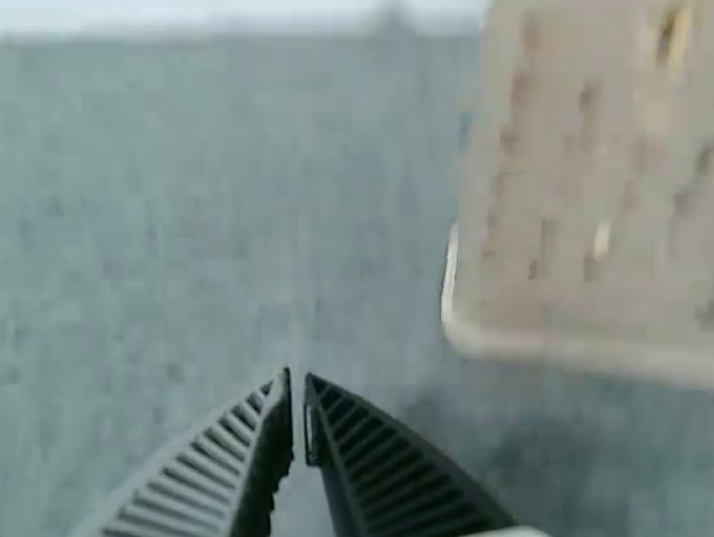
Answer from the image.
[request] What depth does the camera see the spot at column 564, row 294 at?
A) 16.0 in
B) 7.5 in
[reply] B
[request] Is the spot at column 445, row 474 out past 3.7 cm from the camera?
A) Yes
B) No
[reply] A
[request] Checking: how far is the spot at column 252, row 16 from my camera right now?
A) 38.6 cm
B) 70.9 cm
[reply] A
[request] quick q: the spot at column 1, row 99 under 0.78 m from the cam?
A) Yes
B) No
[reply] A
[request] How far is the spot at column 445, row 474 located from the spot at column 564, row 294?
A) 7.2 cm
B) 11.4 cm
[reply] B
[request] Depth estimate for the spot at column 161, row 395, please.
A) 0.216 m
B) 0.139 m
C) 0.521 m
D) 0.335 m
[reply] A
